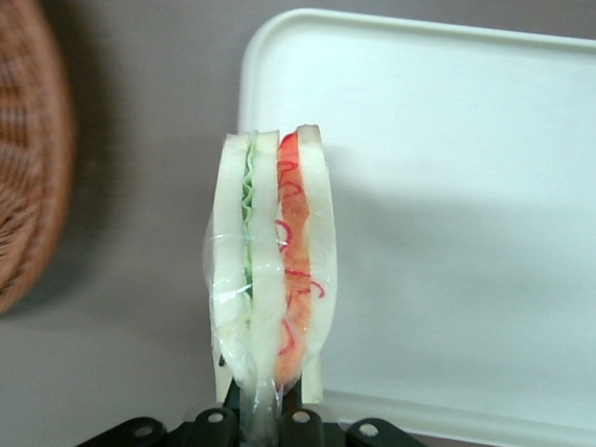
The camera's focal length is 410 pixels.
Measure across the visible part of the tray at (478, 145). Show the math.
Real size ≈ 27.6 cm
Edge pixels: (435, 24), (435, 434)
Apparent size = 434 − 24 = 410 px
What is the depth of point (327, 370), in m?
0.299
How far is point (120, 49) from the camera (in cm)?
23.9
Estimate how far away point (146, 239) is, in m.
0.277
